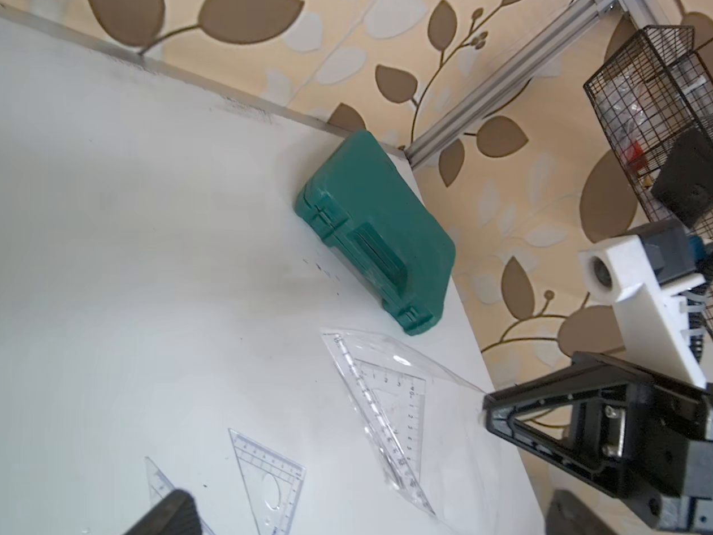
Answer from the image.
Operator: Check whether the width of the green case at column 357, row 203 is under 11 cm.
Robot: nope
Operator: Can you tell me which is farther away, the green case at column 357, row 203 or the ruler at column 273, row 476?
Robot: I think the green case.
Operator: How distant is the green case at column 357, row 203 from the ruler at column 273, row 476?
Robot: ~11.8 in
